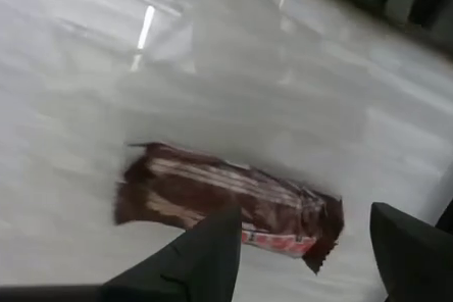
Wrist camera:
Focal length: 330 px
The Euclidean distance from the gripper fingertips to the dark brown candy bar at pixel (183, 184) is 52 millimeters.
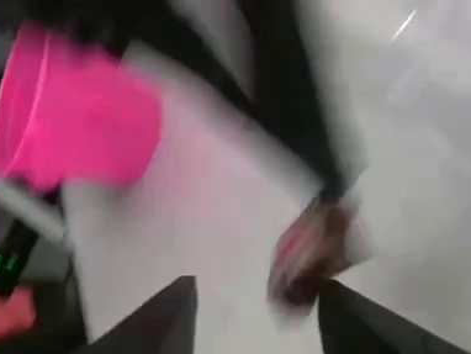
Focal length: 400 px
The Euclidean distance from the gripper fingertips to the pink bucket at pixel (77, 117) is 262 millimeters.
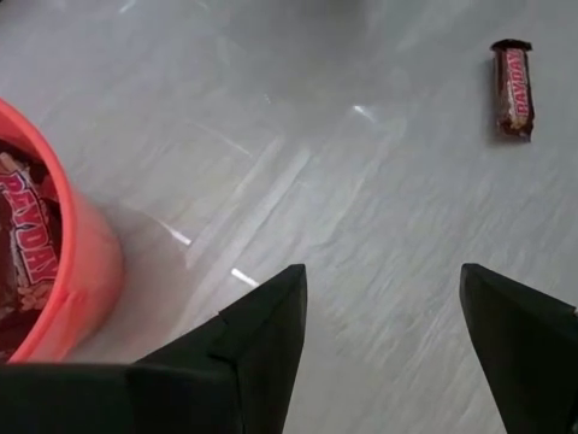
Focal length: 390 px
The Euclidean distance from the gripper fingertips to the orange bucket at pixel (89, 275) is 138 millimeters.
